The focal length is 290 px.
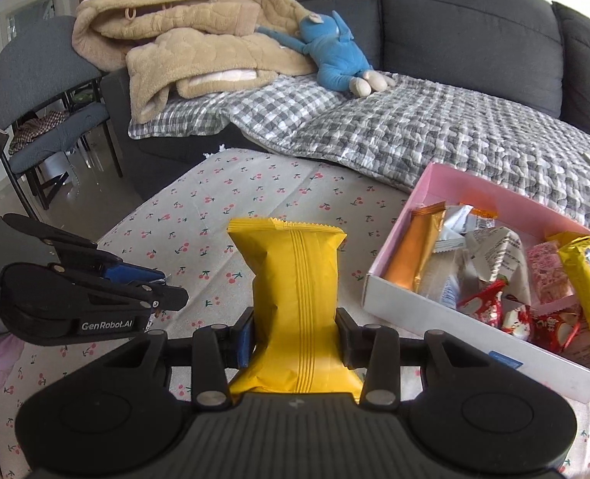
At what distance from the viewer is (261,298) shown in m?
0.12

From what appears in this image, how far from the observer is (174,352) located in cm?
8.1

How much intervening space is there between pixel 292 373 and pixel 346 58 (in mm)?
689

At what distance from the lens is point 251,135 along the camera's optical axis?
1.500 feet

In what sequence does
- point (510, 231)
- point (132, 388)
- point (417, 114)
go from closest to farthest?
point (132, 388) → point (510, 231) → point (417, 114)

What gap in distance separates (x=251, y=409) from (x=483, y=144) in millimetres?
417

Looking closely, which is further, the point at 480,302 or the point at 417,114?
the point at 417,114

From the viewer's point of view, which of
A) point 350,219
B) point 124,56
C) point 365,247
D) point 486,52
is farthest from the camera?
point 124,56

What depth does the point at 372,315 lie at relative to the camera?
22.5 cm

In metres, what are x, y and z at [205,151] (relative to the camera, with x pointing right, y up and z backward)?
(-0.186, 0.186, -0.561)

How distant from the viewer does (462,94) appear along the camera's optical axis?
545 mm

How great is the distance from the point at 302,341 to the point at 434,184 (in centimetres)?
28.6

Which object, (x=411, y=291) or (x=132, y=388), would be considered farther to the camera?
(x=411, y=291)

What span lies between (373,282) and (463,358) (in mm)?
125

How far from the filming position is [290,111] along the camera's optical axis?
48.7 centimetres

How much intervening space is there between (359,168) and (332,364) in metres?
0.30

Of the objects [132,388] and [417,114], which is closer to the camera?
[132,388]

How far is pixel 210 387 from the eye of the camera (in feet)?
0.20

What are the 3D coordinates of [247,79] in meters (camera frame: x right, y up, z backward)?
(-0.113, 0.384, -0.604)

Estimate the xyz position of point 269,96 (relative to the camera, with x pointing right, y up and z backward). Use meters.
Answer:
(-0.049, 0.274, -0.498)

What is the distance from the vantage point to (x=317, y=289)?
0.388ft

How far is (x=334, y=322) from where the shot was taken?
0.377ft

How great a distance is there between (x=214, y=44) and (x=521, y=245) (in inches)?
29.13
